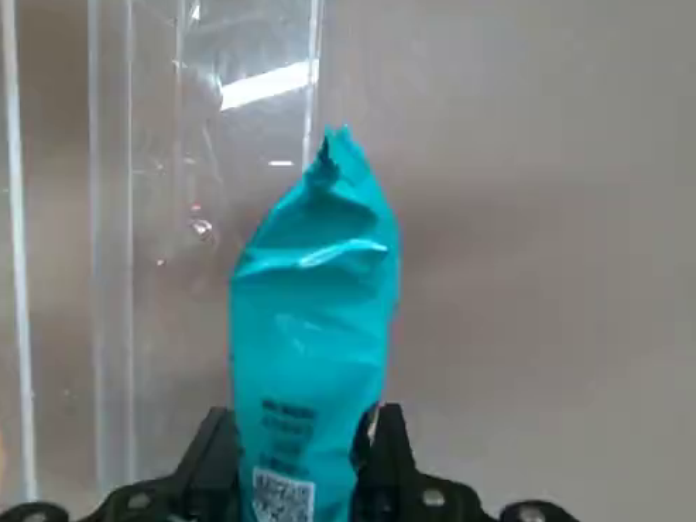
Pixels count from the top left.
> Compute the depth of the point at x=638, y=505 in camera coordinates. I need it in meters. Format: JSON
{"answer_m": 0.246}
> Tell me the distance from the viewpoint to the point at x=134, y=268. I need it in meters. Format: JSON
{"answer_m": 0.224}
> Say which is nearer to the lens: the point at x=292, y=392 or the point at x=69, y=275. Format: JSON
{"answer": "point at x=292, y=392"}
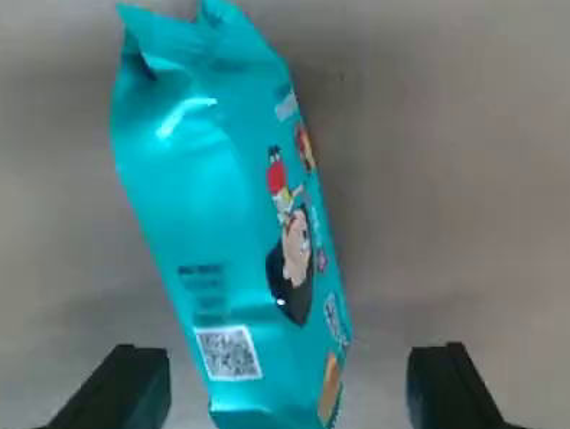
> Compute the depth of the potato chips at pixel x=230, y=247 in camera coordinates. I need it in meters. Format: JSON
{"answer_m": 0.128}
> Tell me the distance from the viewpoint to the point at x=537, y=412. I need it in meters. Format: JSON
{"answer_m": 0.216}
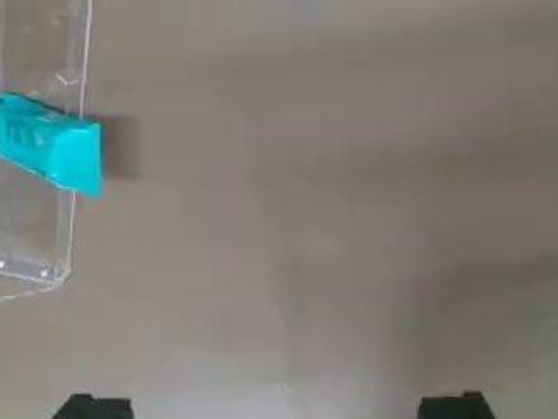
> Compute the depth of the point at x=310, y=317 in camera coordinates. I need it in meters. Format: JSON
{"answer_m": 0.626}
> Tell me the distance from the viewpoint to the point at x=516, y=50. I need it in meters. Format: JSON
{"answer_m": 0.515}
